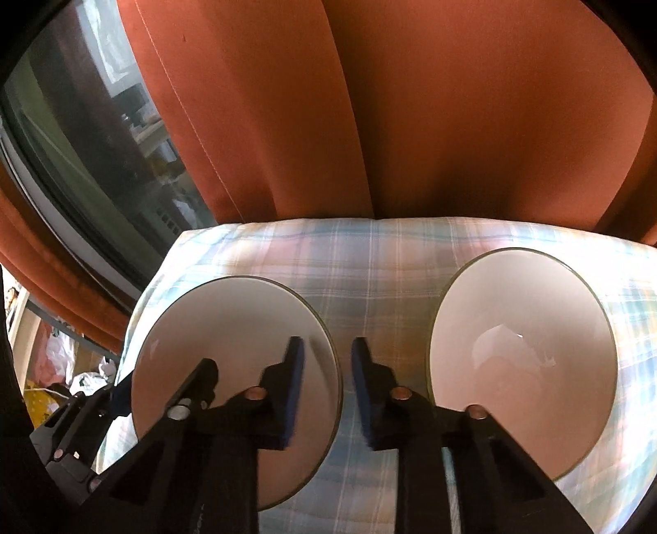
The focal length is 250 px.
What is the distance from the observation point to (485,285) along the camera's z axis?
0.11 meters

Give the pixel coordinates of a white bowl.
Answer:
(522, 329)

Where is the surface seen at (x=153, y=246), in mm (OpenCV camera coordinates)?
(-795, -163, 961)

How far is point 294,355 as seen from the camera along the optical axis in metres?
0.10

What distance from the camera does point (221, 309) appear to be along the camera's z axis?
5.46 inches

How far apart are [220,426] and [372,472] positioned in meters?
0.11

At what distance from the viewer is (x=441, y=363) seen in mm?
97

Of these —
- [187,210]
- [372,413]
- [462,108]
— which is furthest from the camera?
[187,210]

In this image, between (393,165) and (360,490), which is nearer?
(360,490)

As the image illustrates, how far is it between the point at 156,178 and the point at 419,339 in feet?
4.22

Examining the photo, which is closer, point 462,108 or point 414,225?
point 462,108

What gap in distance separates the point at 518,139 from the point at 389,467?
0.832ft

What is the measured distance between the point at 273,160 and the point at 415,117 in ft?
0.39

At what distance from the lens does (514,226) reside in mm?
188

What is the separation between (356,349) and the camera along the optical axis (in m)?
0.11

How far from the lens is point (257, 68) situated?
115 mm

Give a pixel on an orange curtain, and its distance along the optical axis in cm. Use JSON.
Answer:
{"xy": [411, 103], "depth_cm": 13.0}

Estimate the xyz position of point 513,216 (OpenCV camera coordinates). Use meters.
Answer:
(0.194, -0.068, 0.205)

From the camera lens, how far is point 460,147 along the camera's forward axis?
6.14 inches
